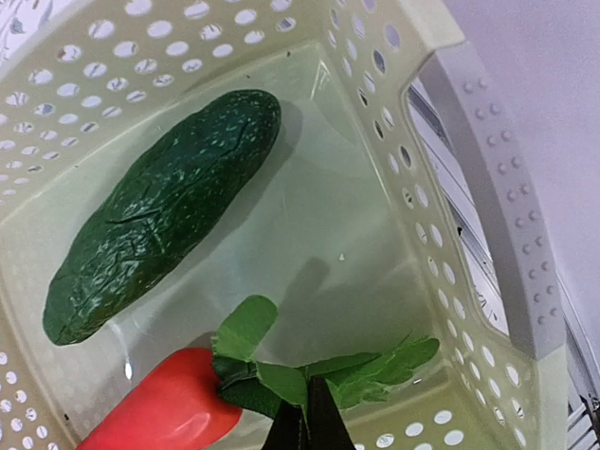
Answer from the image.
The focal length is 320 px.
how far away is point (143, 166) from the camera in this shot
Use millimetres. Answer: 116 mm.
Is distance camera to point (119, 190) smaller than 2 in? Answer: Nope.
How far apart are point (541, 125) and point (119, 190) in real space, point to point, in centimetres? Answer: 20.7 cm.
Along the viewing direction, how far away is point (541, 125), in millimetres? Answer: 134 mm.
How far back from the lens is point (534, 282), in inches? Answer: 2.4 in.
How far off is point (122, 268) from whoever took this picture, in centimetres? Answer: 11.5 cm.
